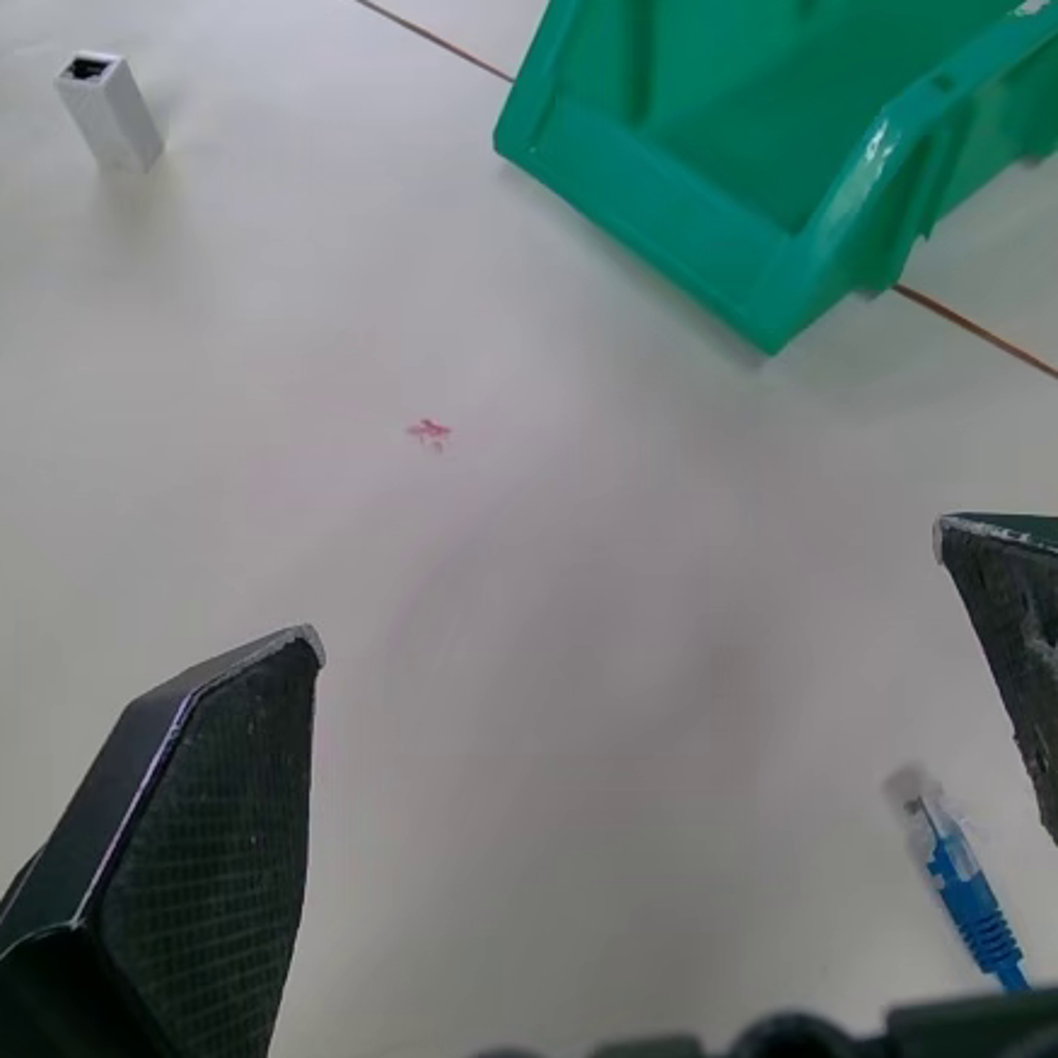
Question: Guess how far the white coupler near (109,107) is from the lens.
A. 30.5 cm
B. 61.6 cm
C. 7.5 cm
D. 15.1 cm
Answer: A

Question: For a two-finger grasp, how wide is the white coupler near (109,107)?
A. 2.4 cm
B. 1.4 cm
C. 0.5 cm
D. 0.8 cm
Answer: A

